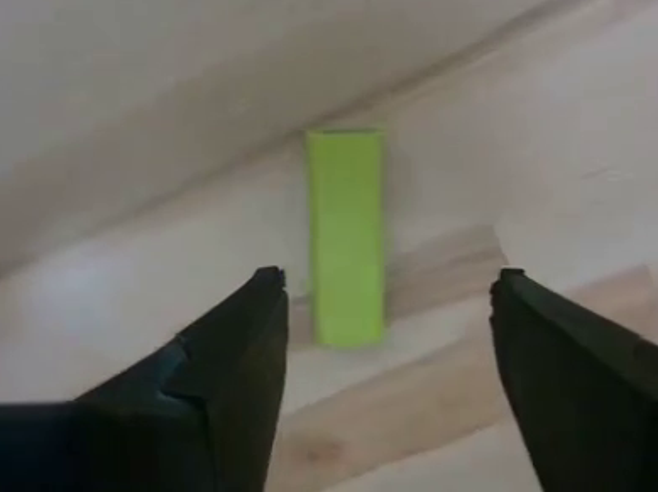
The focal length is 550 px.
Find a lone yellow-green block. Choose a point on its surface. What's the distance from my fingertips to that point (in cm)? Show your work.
Where the fingertips would meet: at (392, 292), depth ≈ 11.0 cm
Lone yellow-green block: at (349, 232), depth ≈ 18.5 cm
Forward = object depth − fingertip depth = 18.5 − 11.0 = 7.5 cm
Right of the fingertips ≈ -0.7 cm
Down from the fingertips ≈ -0.7 cm
Straight-line distance = √(forward² + right² + down²) = √(7.5² + (-0.7)² + (-0.7)²) = 7.6 cm
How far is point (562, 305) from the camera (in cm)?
8.8
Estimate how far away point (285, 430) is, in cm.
22.2
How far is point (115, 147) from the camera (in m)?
0.187
